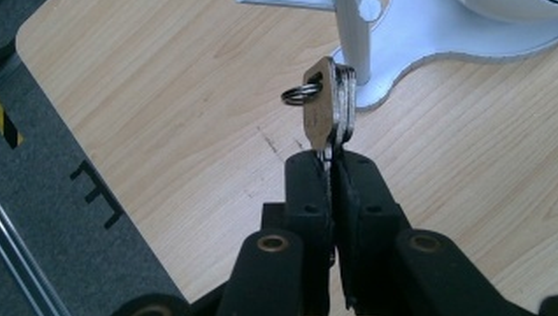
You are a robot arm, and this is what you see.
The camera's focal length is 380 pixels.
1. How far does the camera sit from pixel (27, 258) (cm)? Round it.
It's roughly 114 centimeters from the lens.
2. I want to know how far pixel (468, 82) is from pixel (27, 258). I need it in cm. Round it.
Roughly 128 centimeters in a straight line.
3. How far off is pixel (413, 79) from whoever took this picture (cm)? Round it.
Roughly 32 centimeters from the viewpoint.
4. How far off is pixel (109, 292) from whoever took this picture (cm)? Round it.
Depth: 107 centimeters.
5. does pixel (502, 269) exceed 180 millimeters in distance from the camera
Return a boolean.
true
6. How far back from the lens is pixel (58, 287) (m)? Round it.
Estimated at 1.11 meters.
